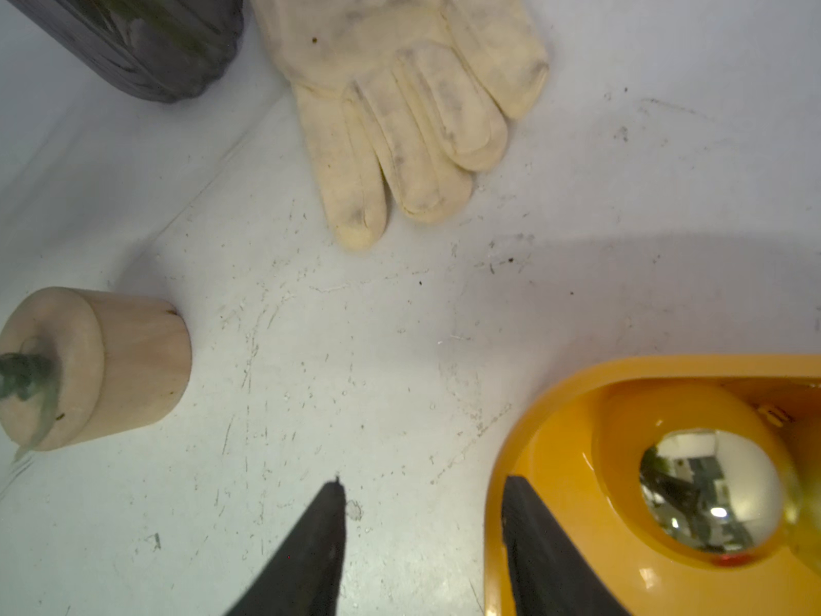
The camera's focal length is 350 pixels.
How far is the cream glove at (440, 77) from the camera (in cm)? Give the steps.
Actual span ≈ 13.1 cm
Opposite edges: (302, 126), (541, 42)
Span in the image = √((541 − 302)² + (126 − 42)²) = 253 px
Distance = focal length × actual span / span in the image = 350 × 13.1 / 253 = 18.1 cm
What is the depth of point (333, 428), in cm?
18.7
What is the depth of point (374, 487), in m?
0.18
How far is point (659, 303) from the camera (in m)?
0.16
